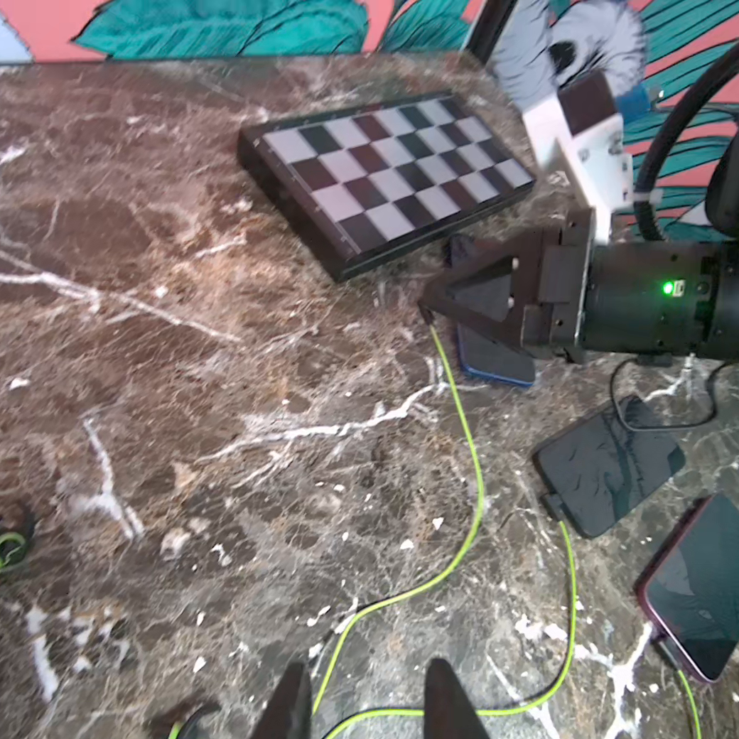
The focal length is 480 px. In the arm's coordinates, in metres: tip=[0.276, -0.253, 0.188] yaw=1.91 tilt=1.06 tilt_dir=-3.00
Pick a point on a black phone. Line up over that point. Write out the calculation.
Black phone: at (711, 573)
Where the gripper would land: (248, 714)
Error right in the image: about 0.339 m
Error up in the image: about 0.090 m
Image right, in the arm's axes = (cos(yaw), sin(yaw)) = (cos(1.91), sin(1.91)) = (-0.333, 0.943)
Image up, in the arm's axes = (-sin(yaw), cos(yaw)) = (-0.943, -0.333)
Move = error right * image right + error up * image up = 0.339 * (-0.333, 0.943) + 0.090 * (-0.943, -0.333) = (-0.198, 0.290) m
New position = tip + move = (0.276, -0.253) + (-0.198, 0.290) = (0.078, 0.037) m
Length of the move = sqrt((-0.198)^2 + 0.290^2) = 0.351 m
Lined up to begin with (within 0.02 m)? 0.351 >= 0.02, so no
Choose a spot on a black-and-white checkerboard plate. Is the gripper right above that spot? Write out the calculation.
Black-and-white checkerboard plate: at (379, 175)
Where the gripper would land: (248, 714)
Error right in the image: about 0.059 m
Error up in the image: about 0.379 m
Image right, in the arm's axes = (cos(yaw), sin(yaw)) = (cos(1.91), sin(1.91)) = (-0.333, 0.943)
Image up, in the arm's axes = (-sin(yaw), cos(yaw)) = (-0.943, -0.333)
Move = error right * image right + error up * image up = 0.059 * (-0.333, 0.943) + 0.379 * (-0.943, -0.333) = (-0.377, -0.071) m
New position = tip + move = (0.276, -0.253) + (-0.377, -0.071) = (-0.101, -0.324) m
Length of the move = sqrt((-0.377)^2 + (-0.071)^2) = 0.384 m
Lined up (within 0.02 m)? 0.384 >= 0.02, so no
